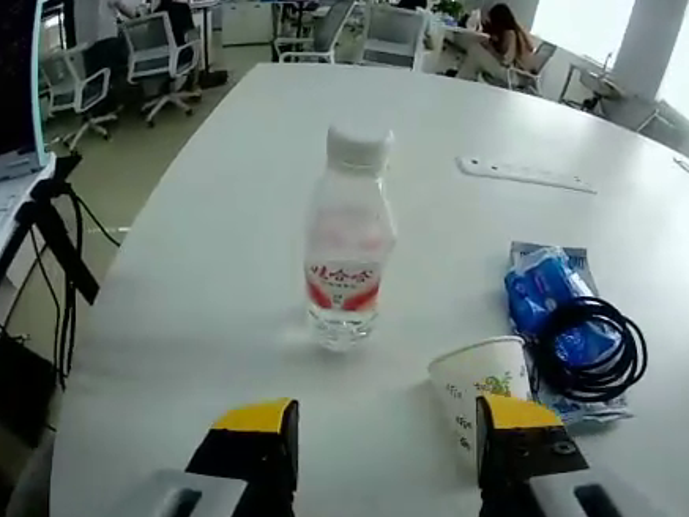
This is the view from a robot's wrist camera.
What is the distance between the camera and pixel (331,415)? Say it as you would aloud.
two hundred twenty-three millimetres
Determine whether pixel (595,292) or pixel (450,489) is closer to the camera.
pixel (450,489)
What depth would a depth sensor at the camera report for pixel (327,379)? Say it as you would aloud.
two hundred forty-four millimetres
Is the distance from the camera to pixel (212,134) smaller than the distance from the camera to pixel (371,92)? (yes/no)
yes
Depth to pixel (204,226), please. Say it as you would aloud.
three hundred fifty-four millimetres
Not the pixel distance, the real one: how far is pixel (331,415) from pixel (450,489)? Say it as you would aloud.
one hundred two millimetres
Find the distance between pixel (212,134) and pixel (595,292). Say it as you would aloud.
six hundred nine millimetres
